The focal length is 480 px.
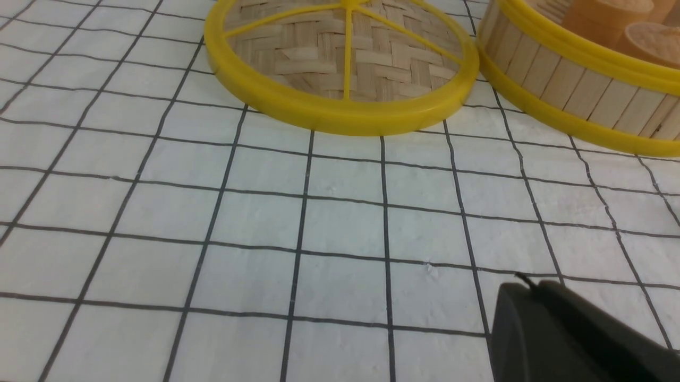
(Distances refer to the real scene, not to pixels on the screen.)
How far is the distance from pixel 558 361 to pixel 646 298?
21.8cm

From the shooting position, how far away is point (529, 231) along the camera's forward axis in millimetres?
286

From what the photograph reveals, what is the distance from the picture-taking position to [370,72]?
34.2cm

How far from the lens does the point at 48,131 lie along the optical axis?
0.292m

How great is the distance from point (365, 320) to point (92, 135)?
201mm

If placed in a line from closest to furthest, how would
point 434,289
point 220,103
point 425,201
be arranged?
point 434,289, point 425,201, point 220,103

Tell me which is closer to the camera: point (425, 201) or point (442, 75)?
point (425, 201)

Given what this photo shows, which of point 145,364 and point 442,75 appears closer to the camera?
point 145,364

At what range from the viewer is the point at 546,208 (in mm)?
301

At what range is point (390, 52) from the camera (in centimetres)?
35.7

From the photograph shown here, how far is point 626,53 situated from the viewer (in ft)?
1.112

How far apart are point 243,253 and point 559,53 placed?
258 millimetres

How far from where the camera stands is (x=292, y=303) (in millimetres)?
231

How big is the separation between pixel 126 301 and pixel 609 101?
32.8cm

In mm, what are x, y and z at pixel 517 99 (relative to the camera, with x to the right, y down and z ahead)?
(136, -76, 376)

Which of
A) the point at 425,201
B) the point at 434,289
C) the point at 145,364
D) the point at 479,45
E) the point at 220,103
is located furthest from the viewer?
the point at 479,45

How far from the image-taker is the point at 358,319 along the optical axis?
0.753ft

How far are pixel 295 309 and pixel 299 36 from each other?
8.41 inches

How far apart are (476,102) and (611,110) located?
93mm

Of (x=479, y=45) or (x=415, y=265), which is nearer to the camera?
(x=415, y=265)

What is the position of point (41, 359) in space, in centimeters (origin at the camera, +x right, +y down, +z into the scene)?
(-12.4, 6.7, 19.8)

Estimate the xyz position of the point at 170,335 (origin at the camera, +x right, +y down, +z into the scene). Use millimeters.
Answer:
(-76, 61, 212)

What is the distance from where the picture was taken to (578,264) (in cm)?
27.2
